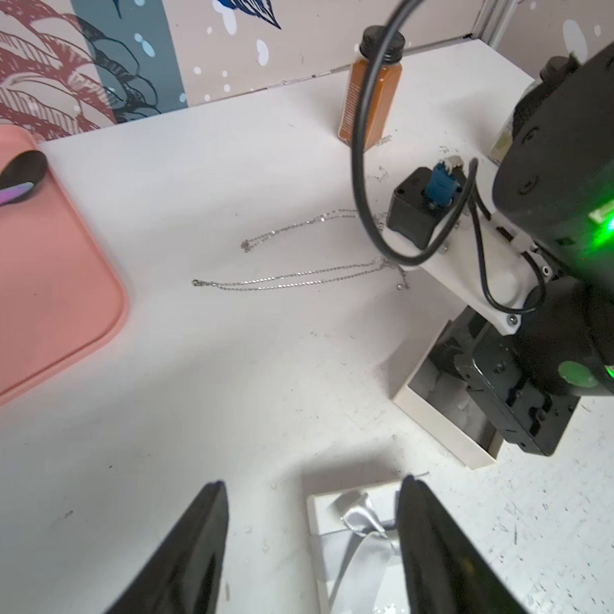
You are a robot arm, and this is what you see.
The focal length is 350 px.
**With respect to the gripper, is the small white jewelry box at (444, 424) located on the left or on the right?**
Right.

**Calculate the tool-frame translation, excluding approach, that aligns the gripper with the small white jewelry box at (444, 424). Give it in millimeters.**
Right: 94 mm, down: 96 mm.

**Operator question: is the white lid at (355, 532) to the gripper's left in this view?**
No.

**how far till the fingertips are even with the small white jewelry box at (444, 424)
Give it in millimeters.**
Approximately 118 mm.

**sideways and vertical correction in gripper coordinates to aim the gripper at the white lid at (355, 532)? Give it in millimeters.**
Right: 23 mm, down: 99 mm.

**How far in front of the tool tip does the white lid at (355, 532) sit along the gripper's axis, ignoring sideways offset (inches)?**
Approximately 2.0 in.

